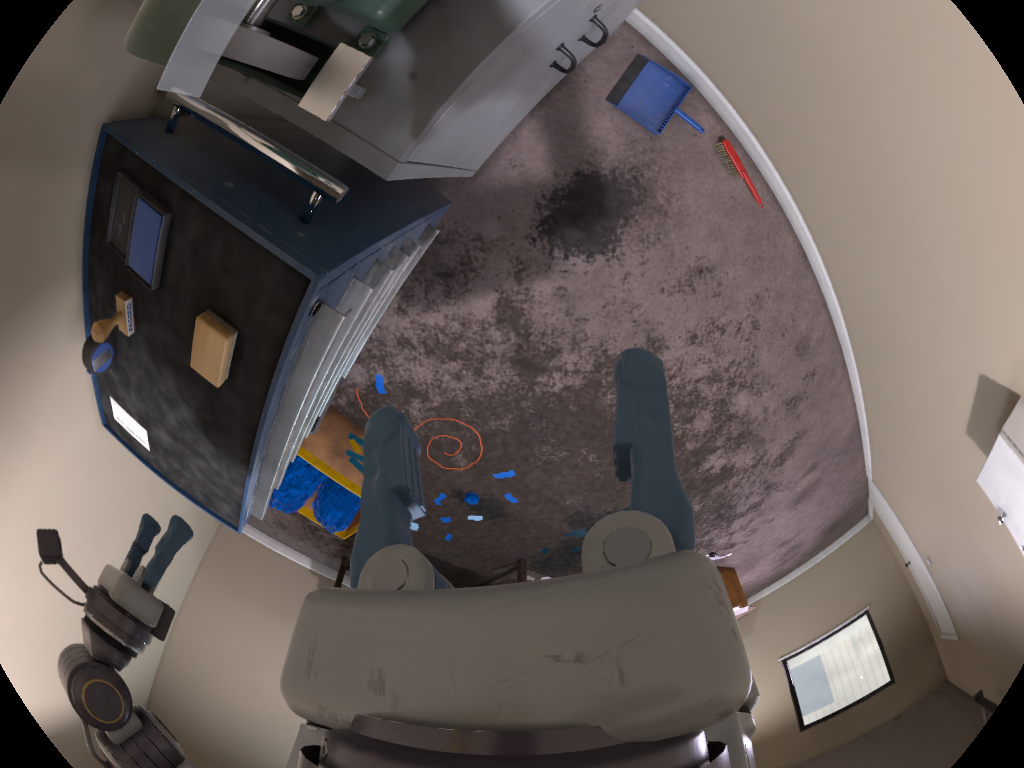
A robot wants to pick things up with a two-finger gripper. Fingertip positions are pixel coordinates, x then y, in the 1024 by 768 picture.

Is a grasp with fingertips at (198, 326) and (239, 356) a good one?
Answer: Yes

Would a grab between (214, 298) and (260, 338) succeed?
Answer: No

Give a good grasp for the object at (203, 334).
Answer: [[200, 307], [242, 348]]

